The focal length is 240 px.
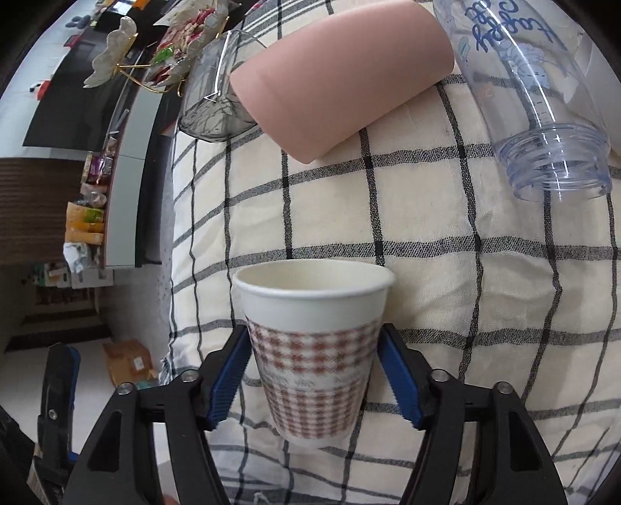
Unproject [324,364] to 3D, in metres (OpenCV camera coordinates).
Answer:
(0.004, 0.036, 0.084)

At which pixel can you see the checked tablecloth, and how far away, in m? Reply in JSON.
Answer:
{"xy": [446, 272], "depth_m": 0.111}

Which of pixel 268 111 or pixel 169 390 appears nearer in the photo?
pixel 169 390

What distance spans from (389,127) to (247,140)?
0.117 metres

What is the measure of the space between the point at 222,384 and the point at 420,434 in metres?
0.127

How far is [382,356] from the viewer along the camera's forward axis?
103 millimetres

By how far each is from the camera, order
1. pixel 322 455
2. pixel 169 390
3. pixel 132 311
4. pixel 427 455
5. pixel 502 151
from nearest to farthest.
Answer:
pixel 427 455 < pixel 169 390 < pixel 502 151 < pixel 322 455 < pixel 132 311

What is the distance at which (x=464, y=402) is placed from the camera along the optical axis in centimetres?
5.6

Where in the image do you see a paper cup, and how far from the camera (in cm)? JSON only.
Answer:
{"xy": [312, 349], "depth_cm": 8.2}

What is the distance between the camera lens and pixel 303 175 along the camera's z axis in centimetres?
15.1

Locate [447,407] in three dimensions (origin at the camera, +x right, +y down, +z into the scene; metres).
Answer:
(0.041, 0.043, 0.056)

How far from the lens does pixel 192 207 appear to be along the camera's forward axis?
0.220 metres

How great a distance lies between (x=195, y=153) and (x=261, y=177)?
0.118 meters

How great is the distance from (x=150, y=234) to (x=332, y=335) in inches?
68.20

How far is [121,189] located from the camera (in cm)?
97.8

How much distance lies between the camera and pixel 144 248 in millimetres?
1175

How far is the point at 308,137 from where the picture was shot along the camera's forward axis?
0.337ft

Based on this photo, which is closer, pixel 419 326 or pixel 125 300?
pixel 419 326

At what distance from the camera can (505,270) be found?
0.093m
